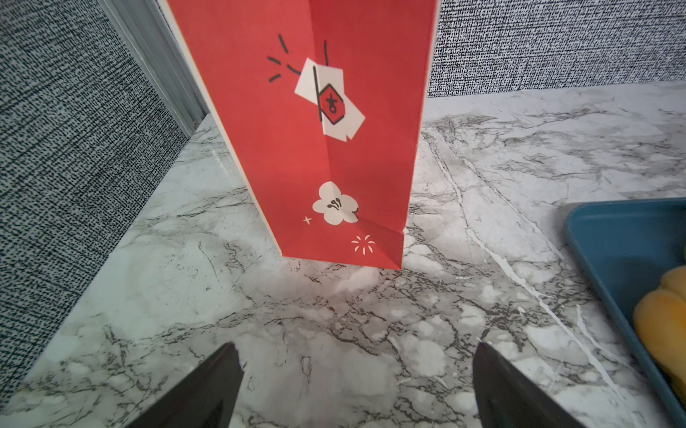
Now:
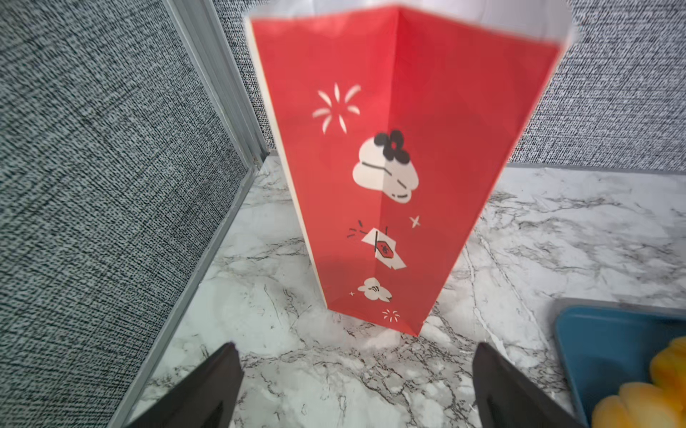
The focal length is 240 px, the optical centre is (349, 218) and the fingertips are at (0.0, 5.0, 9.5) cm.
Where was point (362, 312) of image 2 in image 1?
[327, 250]
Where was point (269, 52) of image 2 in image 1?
out of view
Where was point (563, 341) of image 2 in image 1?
[580, 244]
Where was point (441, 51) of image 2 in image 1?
out of view
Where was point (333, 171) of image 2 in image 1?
out of view
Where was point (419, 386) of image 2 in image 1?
[409, 327]
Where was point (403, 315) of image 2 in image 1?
[378, 241]
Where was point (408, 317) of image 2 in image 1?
[384, 241]
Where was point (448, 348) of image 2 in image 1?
[441, 277]
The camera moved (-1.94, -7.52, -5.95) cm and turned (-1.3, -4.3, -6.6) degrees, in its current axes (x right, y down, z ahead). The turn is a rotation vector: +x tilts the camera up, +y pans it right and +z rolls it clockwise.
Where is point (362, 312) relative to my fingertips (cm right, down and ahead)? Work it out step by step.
Same point in image 1: (327, 250)
Lens distortion: small
Without the rotation = (327, 250) rotated by (1.3, 4.3, 6.6) degrees = (342, 243)
Disparity in y = 243 - 312 = -69 px
Pixels from centre = 243 - 218 = 25 px
Depth = (focal length * move down - pixels from centre * move ahead) / disparity = (240 * (-7.52) - 25 * (-5.95)) / (-69) = (-1804.8 - (-148.75)) / (-69) = -1656.05 / (-69) = 24.0 cm
Right of the camera ≈ 1.3 cm
Down from the camera ≈ 8.8 cm
Offset = (right, down, depth) - fingertips = (1.3, 8.8, 24.0) - (0.0, 5.0, 9.5) = (1.3, 3.8, 14.5) cm
Between the fingers? no
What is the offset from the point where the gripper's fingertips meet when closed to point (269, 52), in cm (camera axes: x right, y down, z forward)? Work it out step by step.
Same point in image 1: out of view, so can't triangulate
Depth ≈ 8.0 cm
Right of the camera ≈ -2.7 cm
Down from the camera ≈ -5.2 cm
Offset = (right, down, depth) - fingertips = (-2.7, -5.2, 8.0) - (0.0, 5.0, 9.5) = (-2.7, -10.2, -1.5) cm
Between the fingers? no
